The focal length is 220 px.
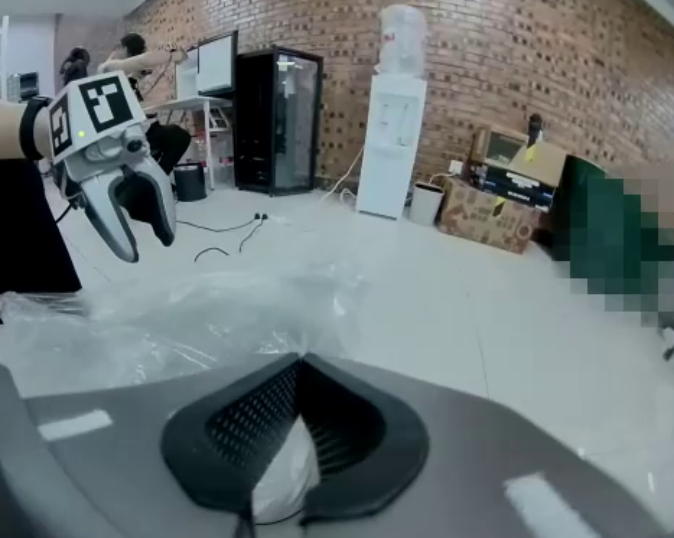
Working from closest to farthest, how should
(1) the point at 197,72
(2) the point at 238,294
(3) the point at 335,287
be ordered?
(2) the point at 238,294
(3) the point at 335,287
(1) the point at 197,72

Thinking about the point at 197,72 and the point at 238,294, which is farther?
the point at 197,72

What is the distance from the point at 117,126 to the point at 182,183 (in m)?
1.44

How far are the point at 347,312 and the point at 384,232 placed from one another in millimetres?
666

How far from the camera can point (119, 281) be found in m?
0.57

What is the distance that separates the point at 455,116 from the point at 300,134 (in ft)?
3.70

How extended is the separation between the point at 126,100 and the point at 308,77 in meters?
1.57

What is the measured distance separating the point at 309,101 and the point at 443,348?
5.447 feet

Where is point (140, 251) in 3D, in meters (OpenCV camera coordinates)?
(-0.876, -0.061, 0.742)

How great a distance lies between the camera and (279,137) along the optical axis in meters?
1.33

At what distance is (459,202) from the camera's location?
47.55 inches

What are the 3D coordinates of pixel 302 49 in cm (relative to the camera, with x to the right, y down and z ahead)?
(-20.1, -168.4, 118.9)

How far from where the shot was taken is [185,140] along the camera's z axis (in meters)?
1.24

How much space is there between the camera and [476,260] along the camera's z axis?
1.09m

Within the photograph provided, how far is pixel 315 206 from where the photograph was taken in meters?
1.42

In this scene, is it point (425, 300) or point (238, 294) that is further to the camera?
point (425, 300)

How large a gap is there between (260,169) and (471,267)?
1.53m

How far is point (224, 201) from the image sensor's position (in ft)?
4.42

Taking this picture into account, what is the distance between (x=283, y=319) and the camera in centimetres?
61.9

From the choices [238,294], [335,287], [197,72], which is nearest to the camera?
[238,294]

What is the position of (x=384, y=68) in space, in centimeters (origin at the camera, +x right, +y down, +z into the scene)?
(32.1, -113.6, 96.4)

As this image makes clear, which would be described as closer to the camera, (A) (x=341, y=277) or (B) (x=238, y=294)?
(B) (x=238, y=294)

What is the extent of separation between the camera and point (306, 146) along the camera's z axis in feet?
4.94
